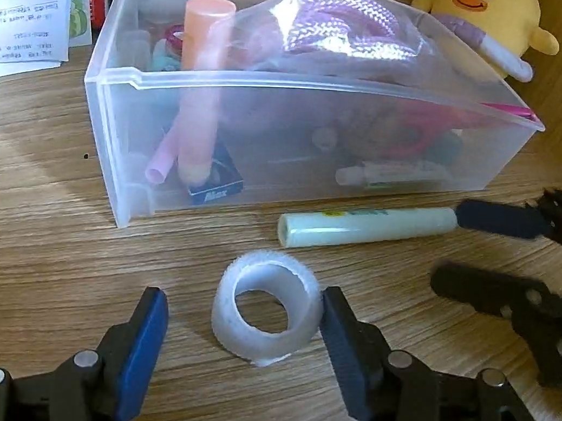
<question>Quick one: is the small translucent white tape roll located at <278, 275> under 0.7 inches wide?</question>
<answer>No.</answer>
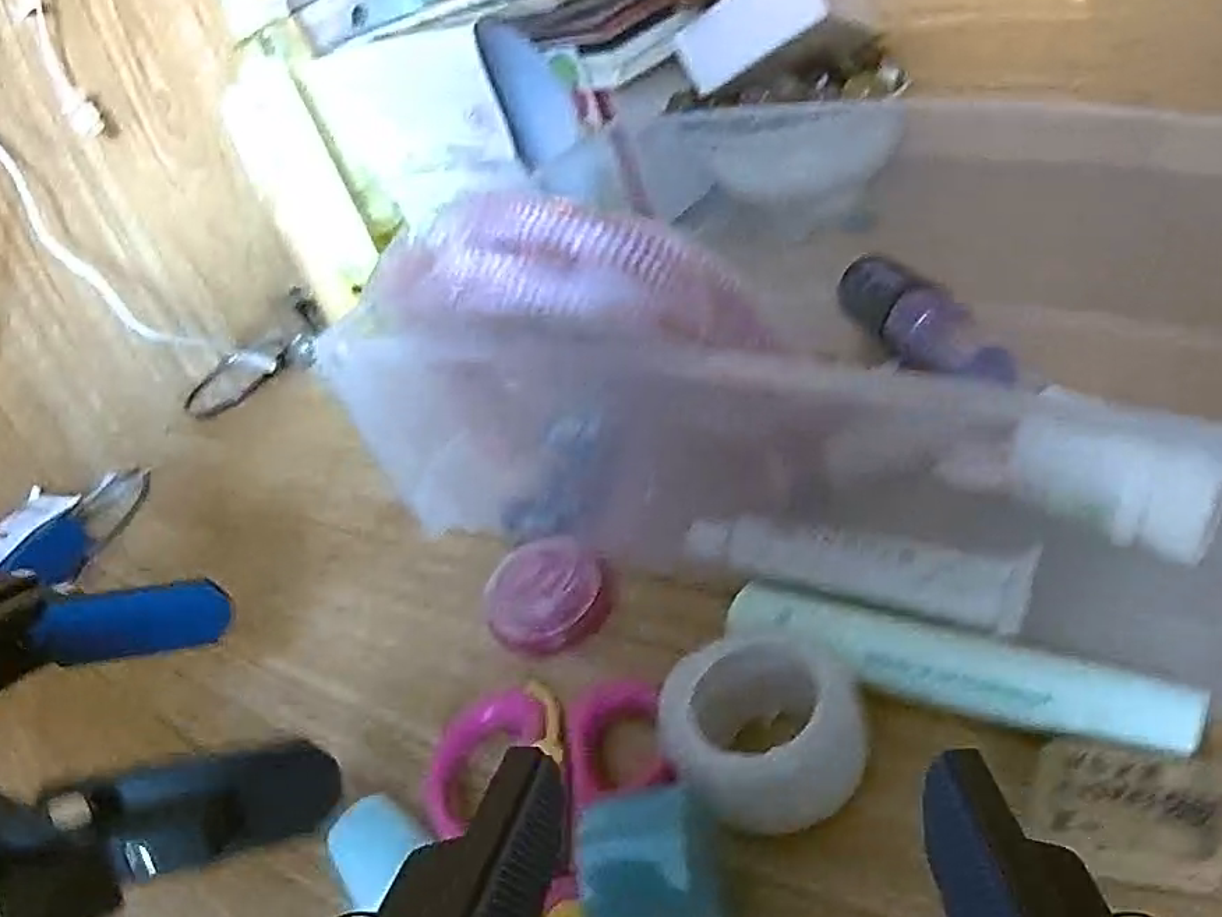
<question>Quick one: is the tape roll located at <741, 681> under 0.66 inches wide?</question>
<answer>No.</answer>
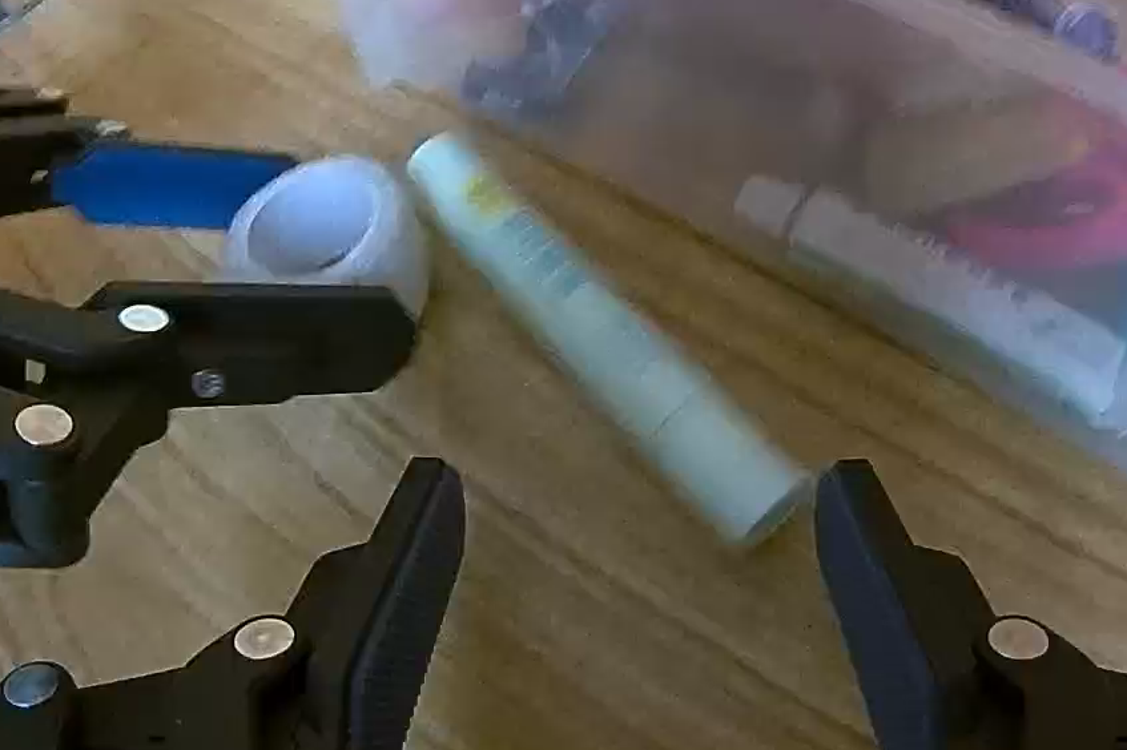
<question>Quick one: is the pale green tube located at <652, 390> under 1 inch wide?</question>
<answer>Yes.</answer>
